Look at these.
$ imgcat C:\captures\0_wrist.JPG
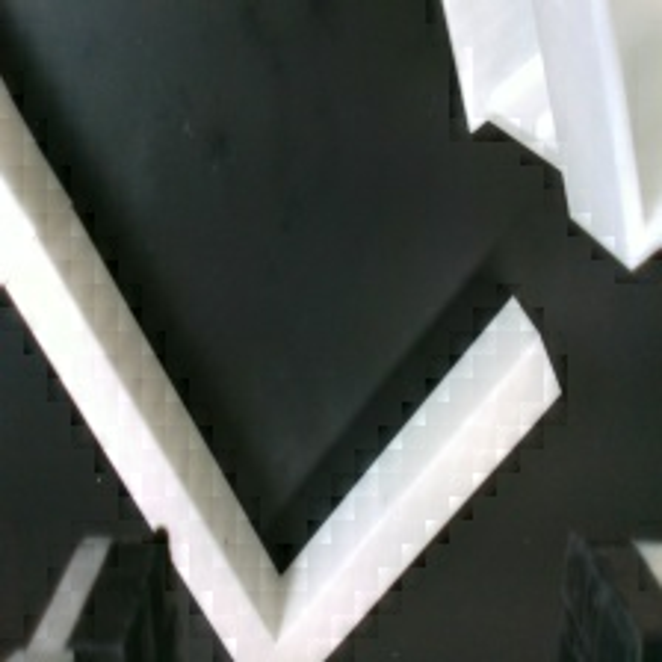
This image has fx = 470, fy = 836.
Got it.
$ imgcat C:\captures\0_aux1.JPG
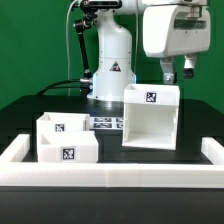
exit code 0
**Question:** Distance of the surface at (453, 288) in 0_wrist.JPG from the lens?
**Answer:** 23.2 cm

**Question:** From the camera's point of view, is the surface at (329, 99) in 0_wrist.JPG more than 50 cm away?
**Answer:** No

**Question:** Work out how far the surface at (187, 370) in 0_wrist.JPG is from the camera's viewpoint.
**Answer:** 23.5 cm

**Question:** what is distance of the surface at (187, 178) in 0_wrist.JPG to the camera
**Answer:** 21.7 cm

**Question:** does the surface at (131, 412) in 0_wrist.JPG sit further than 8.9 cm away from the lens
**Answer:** Yes

